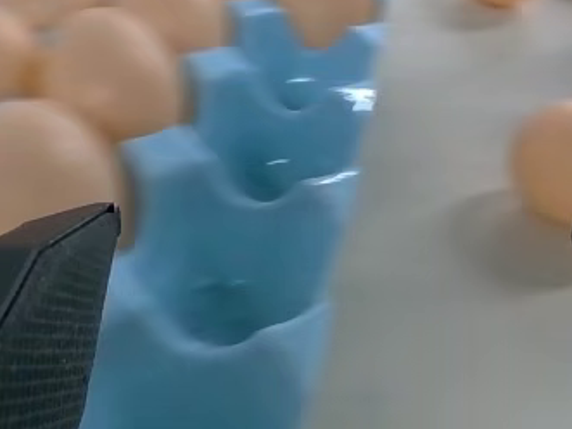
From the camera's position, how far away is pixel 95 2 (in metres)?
0.226

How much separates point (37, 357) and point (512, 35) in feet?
0.945

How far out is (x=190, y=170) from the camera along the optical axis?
0.162 meters

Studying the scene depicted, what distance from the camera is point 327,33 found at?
253 mm

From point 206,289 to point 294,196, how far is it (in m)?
0.030

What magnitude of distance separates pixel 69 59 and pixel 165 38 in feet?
0.127

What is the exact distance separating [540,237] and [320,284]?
8.4 cm

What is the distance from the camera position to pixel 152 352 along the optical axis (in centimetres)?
13.5

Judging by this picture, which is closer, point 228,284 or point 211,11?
point 228,284

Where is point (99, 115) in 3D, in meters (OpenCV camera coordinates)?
(-0.047, -0.025, 0.173)

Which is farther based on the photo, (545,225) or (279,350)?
(545,225)

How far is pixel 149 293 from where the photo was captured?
0.146 m

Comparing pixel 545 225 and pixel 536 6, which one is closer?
pixel 545 225

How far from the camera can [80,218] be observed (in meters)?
0.093

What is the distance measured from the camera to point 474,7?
1.086 ft

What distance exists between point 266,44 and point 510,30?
0.141 metres

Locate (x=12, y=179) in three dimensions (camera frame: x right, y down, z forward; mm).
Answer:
(-57, -7, 143)

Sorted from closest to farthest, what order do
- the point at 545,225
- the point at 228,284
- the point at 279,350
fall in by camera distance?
the point at 279,350 < the point at 228,284 < the point at 545,225

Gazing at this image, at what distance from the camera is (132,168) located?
0.528 feet

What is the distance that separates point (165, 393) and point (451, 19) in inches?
9.65

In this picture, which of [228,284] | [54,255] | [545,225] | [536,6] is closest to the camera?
[54,255]

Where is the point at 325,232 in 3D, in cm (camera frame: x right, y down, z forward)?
(0.9, 0.4, 15.7)

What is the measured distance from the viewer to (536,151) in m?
0.196
